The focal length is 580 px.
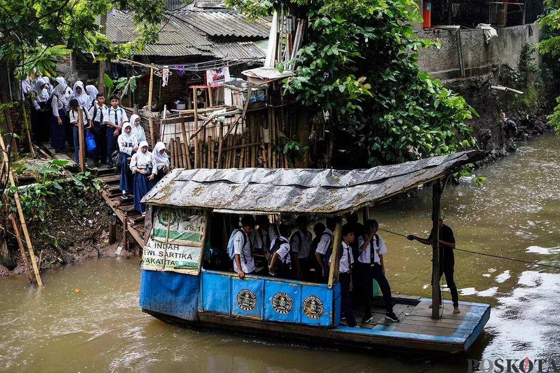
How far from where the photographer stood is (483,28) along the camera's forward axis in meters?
20.3

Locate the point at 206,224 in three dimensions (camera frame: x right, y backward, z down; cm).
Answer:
(-101, -798, 52)

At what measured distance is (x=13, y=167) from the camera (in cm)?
1114

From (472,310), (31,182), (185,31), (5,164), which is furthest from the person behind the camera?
(185,31)

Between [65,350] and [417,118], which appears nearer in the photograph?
[65,350]

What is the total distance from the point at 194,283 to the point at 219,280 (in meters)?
0.41

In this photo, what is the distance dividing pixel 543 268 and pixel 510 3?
15.3 m

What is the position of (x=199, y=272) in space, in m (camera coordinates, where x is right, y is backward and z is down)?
(-1.10, -7.93, 1.19)

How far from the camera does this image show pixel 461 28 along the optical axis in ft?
70.4

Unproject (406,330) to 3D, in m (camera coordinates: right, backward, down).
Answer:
(1.55, -7.07, 1.76)

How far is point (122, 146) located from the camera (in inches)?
441

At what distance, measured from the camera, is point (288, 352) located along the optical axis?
7562 millimetres

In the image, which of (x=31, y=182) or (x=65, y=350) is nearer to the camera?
(x=65, y=350)

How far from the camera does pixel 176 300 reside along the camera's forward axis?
8.11 metres

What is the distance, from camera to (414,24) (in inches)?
672

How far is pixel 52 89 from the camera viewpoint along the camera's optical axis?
12.4 m

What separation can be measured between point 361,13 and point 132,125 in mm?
5291

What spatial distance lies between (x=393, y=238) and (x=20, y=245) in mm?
7163

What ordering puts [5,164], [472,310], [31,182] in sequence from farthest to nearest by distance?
1. [31,182]
2. [5,164]
3. [472,310]

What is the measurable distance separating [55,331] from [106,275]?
1988 millimetres

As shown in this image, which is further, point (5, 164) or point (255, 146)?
point (255, 146)

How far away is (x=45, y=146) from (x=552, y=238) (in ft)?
36.4

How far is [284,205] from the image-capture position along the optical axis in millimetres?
7141
